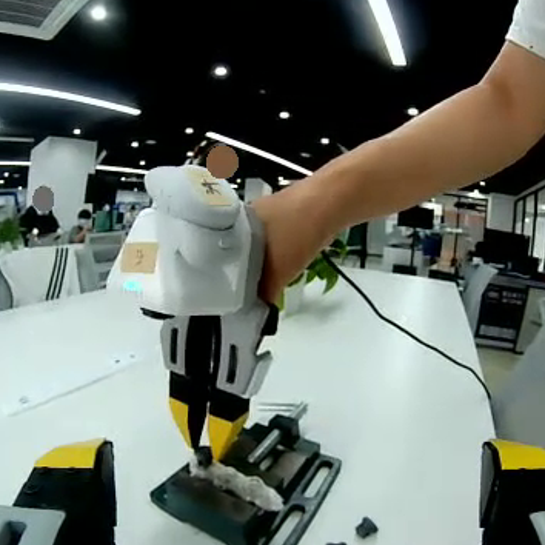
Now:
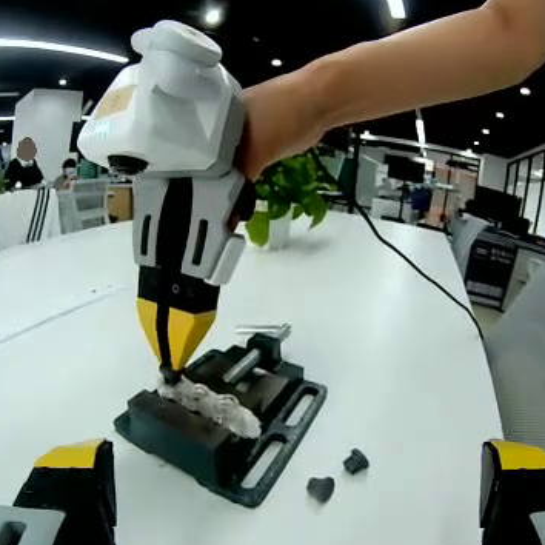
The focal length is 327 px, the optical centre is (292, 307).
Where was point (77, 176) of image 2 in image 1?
[92, 227]
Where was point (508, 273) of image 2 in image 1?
[520, 314]
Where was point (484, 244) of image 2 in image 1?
[495, 287]
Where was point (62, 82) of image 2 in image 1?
[76, 131]
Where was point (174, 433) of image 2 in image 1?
[207, 508]
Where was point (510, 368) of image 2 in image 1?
[514, 428]
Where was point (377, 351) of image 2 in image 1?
[389, 421]
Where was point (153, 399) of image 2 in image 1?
[186, 478]
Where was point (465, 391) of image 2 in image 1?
[470, 455]
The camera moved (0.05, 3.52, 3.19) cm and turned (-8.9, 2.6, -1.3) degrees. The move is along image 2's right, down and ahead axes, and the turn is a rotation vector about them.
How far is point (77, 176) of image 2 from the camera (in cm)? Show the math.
Match in image 1: (92, 227)
Lens distortion: too large to triangulate
Estimated depth ≈ 289.1 cm
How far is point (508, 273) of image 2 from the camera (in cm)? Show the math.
Match in image 1: (520, 314)
Lens distortion: too large to triangulate
Estimated depth ≈ 252.5 cm
